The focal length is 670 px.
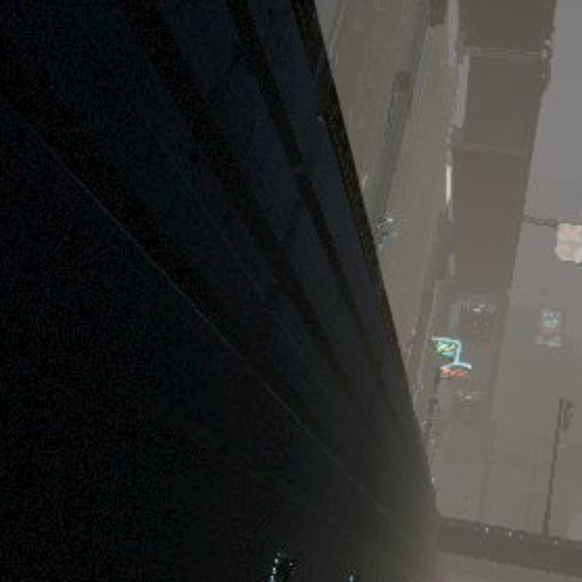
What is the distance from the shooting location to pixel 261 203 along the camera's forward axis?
19.4 feet

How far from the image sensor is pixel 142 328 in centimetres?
433

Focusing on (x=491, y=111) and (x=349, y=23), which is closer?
(x=349, y=23)

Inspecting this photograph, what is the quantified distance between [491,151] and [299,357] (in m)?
44.1

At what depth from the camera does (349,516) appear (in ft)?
37.2

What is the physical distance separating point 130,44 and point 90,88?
1.42 feet

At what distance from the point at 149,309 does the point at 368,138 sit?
47935 mm

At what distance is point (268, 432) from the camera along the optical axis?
265 inches

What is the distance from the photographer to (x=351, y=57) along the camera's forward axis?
46120 mm

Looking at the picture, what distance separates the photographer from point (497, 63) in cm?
4496

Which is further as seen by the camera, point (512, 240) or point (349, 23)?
point (512, 240)

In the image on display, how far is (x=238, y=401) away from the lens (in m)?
6.12

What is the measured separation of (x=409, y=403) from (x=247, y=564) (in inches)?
584

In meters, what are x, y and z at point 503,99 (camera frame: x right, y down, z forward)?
(14.89, -13.09, 45.92)

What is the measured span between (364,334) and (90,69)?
296 inches

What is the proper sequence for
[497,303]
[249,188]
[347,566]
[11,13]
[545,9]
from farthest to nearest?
[497,303], [545,9], [347,566], [249,188], [11,13]

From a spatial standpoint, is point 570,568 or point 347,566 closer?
point 347,566

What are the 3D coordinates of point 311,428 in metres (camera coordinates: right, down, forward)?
(0.32, 1.81, 8.66)

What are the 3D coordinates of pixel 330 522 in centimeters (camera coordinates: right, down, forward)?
(70, 391, 1092)

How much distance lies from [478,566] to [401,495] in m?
59.8

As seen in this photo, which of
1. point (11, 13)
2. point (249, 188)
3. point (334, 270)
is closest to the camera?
point (11, 13)

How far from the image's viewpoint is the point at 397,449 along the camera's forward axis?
16.1m

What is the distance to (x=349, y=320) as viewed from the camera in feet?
31.0
